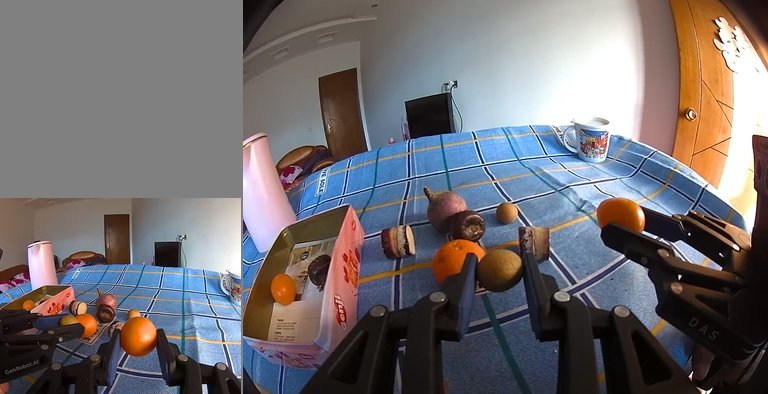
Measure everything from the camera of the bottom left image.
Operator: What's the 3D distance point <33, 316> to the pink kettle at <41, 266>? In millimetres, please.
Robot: 428 millimetres
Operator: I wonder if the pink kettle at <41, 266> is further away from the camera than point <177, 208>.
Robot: no
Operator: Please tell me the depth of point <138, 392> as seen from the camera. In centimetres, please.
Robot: 11.4 centimetres
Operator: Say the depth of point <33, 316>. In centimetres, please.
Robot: 14.7 centimetres
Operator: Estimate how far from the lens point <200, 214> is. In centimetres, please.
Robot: 109.1 centimetres
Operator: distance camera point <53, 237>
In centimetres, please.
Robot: 377.0 centimetres
